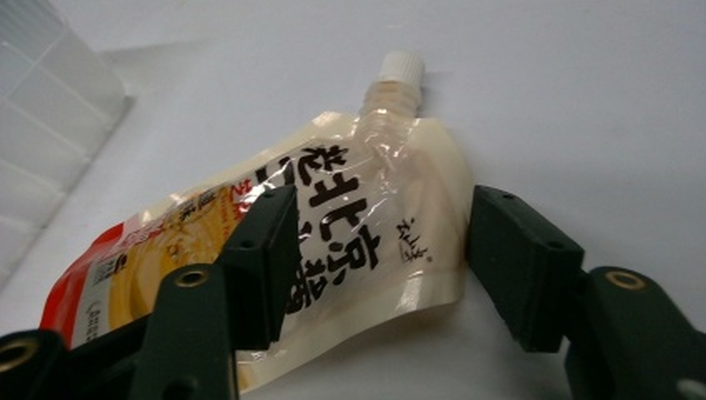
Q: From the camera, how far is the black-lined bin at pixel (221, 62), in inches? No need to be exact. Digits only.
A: not in this picture
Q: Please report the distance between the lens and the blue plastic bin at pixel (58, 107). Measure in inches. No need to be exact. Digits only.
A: no blue plastic bin in view
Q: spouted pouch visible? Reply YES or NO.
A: YES
